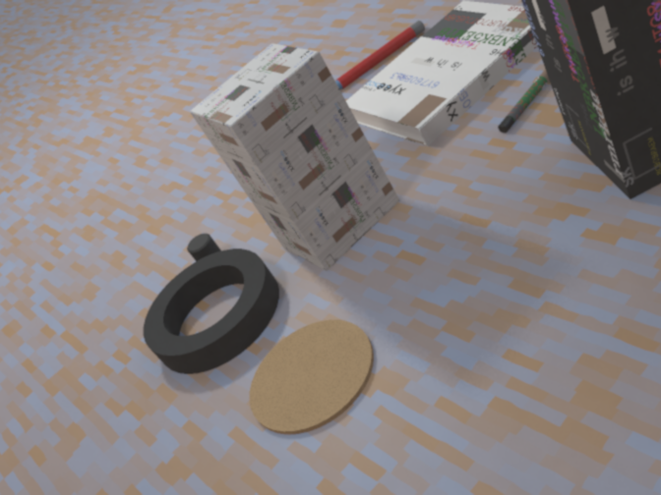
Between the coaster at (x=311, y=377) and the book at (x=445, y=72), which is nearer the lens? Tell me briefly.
I'd say the coaster.

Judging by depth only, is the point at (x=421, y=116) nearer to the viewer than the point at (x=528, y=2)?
no

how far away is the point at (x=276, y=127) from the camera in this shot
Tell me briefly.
I'd say 23.3 inches.

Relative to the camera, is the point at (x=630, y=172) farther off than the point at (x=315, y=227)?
no

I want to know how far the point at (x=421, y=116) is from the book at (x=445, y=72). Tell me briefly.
Approximately 2.6 inches.

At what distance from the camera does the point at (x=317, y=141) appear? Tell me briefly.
Looks like 24.2 inches.

